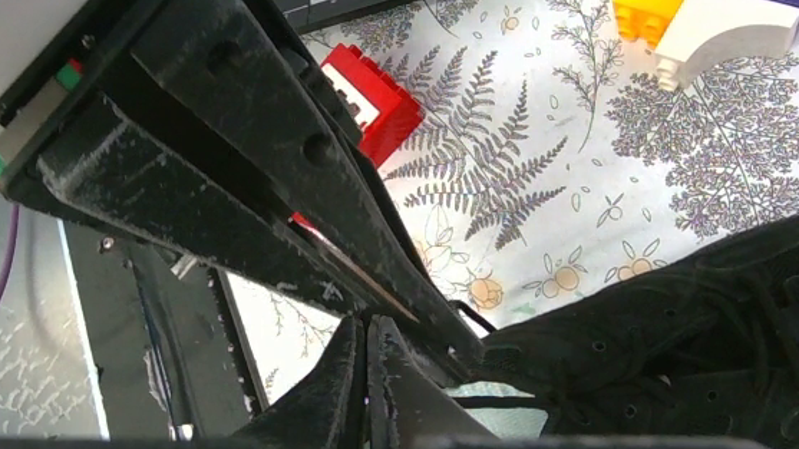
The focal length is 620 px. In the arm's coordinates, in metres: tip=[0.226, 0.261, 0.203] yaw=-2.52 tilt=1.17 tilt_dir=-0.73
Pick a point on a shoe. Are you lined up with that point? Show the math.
Shoe: pixel (789, 340)
Spot straight below the gripper: (544, 367)
Gap right in the image ~ 0.100 m
Gap up in the image ~ 0.002 m
Image right, in the arm's axes = (cos(yaw), sin(yaw)) = (cos(-2.52), sin(-2.52)) = (-0.813, -0.582)
Image up, in the arm's axes = (-sin(yaw), cos(yaw)) = (0.582, -0.813)
Move = gap right * image right + gap up * image up = 0.100 * (-0.813, -0.582) + 0.002 * (0.582, -0.813) = (-0.080, -0.060) m
New position = tip + move = (0.226, 0.261) + (-0.080, -0.060) = (0.146, 0.201) m
Distance to move = sqrt((-0.080)**2 + (-0.060)**2) = 0.100 m
Lined up (within 0.02 m)? 0.100 >= 0.02, so no
